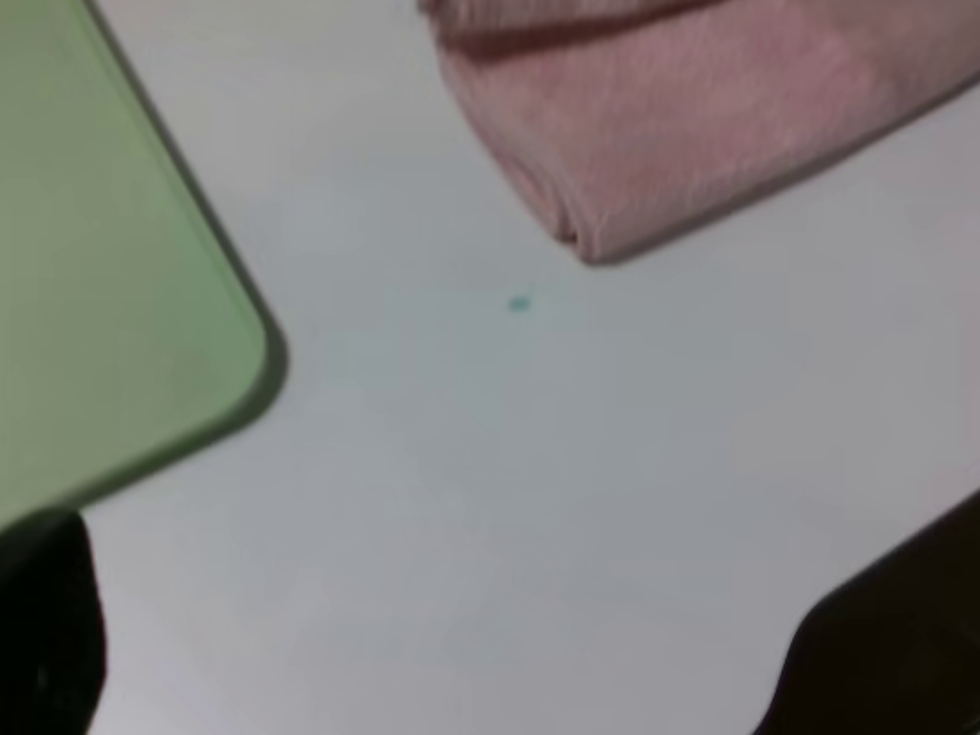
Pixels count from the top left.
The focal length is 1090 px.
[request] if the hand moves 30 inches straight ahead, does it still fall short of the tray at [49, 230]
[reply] no
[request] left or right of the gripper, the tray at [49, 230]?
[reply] left
